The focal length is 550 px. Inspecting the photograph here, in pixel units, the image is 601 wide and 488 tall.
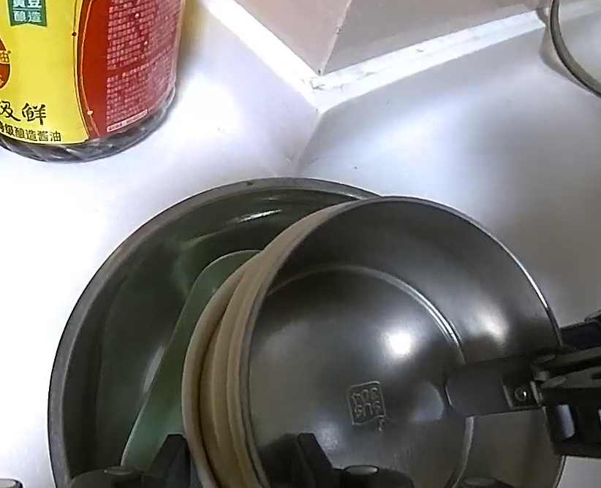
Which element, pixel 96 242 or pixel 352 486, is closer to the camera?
pixel 352 486

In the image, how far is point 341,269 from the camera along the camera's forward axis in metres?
0.172

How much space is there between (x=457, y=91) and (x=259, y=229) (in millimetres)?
213

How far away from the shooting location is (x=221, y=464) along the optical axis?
0.114m

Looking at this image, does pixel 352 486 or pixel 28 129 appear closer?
pixel 352 486

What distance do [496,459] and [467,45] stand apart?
0.272m

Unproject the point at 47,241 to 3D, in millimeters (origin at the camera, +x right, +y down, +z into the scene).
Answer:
(-124, -4, 248)

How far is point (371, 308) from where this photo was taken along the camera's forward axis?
17.6 centimetres

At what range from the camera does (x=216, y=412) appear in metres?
0.116

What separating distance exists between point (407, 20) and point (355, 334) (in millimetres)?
187

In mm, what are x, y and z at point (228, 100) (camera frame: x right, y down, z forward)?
(-41, -85, 311)

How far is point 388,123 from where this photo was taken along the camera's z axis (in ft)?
1.091

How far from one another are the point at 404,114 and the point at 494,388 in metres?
0.221

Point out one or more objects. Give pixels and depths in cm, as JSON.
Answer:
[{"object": "soy sauce bottle", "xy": [67, 19], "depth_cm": 18.8}]

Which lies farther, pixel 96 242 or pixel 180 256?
pixel 96 242

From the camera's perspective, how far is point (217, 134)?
30.9cm

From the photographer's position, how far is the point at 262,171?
303 millimetres

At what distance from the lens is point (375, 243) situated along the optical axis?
0.165 m
